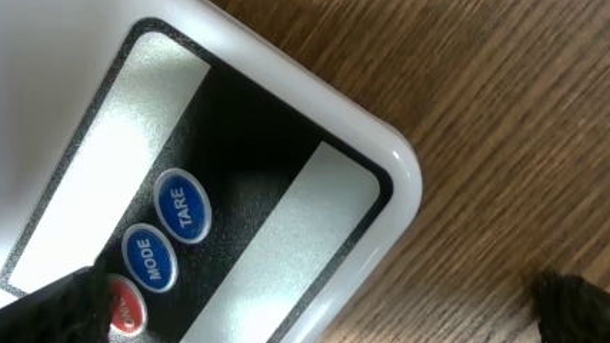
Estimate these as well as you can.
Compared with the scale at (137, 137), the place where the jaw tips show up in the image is lower.
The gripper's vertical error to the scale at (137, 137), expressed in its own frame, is 3.3 centimeters up.
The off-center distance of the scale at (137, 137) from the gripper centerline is 3.6 centimeters to the left.
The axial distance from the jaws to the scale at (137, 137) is 0.7 centimeters.
